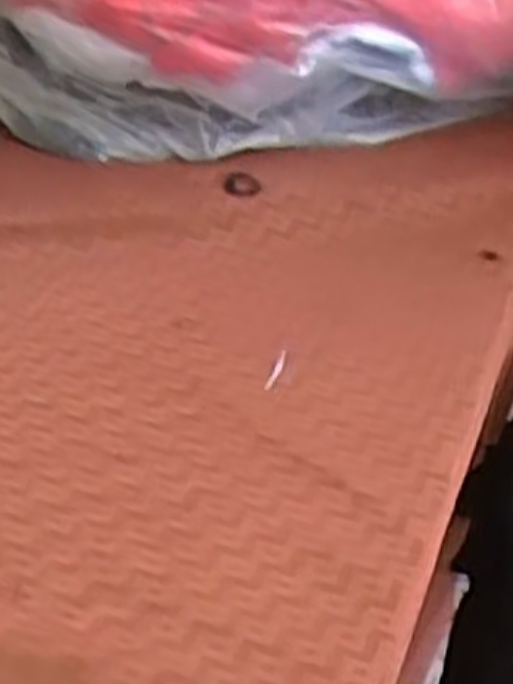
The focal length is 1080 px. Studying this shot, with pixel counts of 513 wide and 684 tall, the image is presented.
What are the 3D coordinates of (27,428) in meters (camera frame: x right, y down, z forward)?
(-0.128, 0.048, 0.615)

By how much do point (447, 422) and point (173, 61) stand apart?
303 millimetres

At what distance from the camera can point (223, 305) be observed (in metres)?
0.694

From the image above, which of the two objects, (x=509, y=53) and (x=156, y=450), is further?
(x=509, y=53)

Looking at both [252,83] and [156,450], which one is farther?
[252,83]

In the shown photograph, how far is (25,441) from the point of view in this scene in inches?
23.97

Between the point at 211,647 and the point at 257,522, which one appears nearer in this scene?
the point at 211,647

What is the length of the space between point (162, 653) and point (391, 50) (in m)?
0.443

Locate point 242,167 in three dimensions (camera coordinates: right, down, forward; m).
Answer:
(-0.010, -0.126, 0.778)

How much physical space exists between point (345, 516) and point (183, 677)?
123 millimetres

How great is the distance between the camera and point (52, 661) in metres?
0.501

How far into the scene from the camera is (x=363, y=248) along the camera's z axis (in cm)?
75.3

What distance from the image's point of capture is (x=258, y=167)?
779 mm

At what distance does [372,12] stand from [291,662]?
16.81 inches

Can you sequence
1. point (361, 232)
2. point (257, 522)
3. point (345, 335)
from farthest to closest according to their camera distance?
1. point (361, 232)
2. point (345, 335)
3. point (257, 522)

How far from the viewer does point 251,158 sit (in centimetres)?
78.4

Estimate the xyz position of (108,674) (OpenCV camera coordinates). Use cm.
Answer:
(-6.6, 15.0, 49.7)

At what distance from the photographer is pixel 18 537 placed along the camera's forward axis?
1.831 ft

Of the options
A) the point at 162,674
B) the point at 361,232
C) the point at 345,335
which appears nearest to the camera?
the point at 162,674

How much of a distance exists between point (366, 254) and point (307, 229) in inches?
1.81

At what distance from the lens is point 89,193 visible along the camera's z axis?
2.531 ft

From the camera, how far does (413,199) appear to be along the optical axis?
2.550 ft

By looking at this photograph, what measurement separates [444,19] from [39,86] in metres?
0.293
